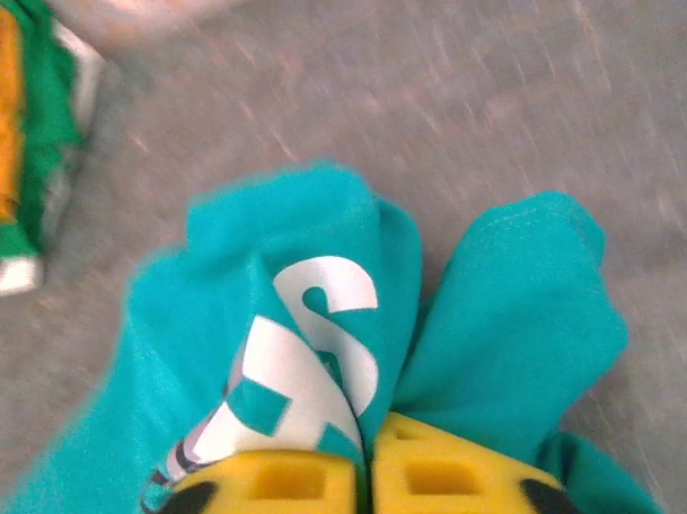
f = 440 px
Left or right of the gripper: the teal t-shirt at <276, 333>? Easy: left.
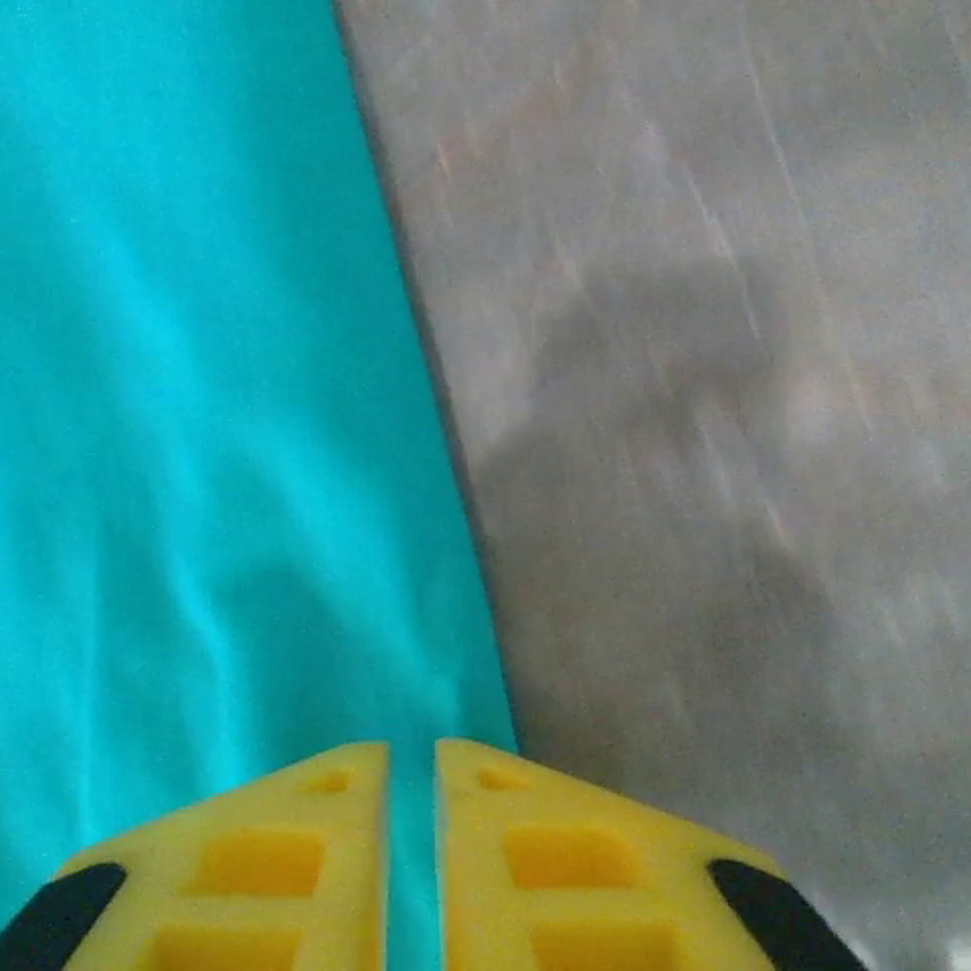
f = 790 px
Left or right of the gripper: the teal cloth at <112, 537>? Easy: left.
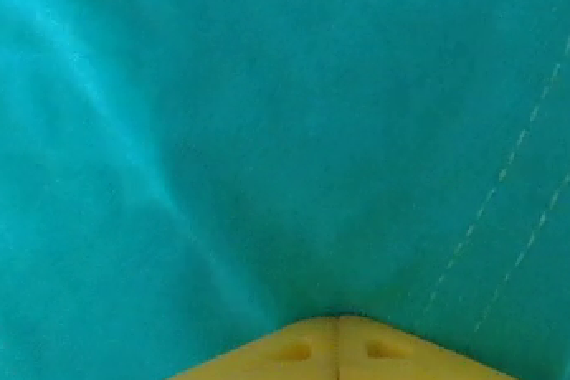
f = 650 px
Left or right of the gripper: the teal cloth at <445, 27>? Easy: right.
